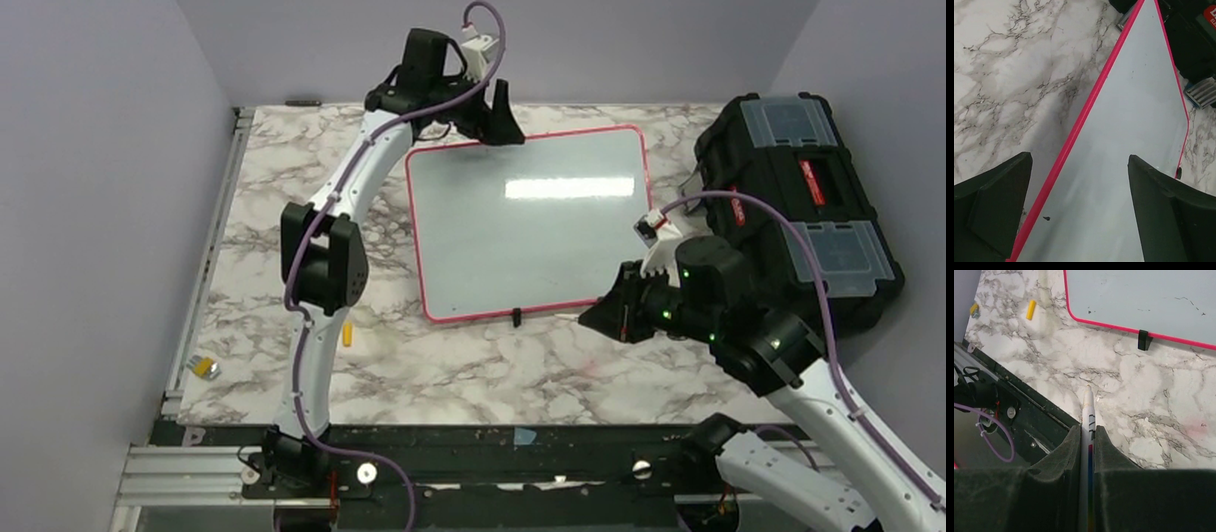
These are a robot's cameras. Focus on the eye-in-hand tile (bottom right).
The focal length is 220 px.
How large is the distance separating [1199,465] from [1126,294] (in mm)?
265

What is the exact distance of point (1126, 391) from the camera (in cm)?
35.8

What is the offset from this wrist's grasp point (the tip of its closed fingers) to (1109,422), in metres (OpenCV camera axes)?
(0.039, 0.017, 0.227)

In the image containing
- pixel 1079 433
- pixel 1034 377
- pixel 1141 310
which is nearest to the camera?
pixel 1079 433

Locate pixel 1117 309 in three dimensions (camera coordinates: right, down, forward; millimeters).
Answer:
(50, -139, 323)

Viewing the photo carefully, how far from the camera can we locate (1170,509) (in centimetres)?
3.0

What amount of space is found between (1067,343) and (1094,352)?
0.07 m

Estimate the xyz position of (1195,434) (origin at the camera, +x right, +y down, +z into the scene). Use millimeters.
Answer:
(157, 49, 295)

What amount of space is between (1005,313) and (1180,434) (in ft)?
1.65

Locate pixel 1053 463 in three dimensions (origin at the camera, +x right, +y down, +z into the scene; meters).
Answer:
(-0.012, 0.025, 0.084)

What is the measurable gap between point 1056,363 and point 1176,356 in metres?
0.24

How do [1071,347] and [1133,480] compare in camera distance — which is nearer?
[1133,480]

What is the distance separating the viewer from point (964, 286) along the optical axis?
65.7 cm

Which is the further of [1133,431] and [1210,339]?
[1133,431]

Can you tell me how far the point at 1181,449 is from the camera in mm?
305

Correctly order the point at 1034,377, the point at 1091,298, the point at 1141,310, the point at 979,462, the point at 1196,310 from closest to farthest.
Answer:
the point at 1196,310, the point at 1141,310, the point at 1091,298, the point at 1034,377, the point at 979,462

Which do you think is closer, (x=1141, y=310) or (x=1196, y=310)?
(x=1196, y=310)

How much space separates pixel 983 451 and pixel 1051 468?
59.3 centimetres

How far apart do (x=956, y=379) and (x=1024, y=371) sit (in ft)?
0.45

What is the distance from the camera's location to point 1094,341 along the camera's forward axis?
1.302ft

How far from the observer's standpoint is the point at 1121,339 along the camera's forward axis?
0.36m

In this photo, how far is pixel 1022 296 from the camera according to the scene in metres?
0.52

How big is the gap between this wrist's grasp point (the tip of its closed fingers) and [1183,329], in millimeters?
209

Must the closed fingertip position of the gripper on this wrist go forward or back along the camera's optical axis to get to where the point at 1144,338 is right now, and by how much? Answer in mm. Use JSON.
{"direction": "forward", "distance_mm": 158}

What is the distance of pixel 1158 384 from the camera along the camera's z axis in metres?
0.33

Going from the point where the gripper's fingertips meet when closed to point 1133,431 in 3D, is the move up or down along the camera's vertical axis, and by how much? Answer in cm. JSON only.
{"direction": "down", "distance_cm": 3.0}

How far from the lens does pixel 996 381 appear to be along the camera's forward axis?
1.872 feet
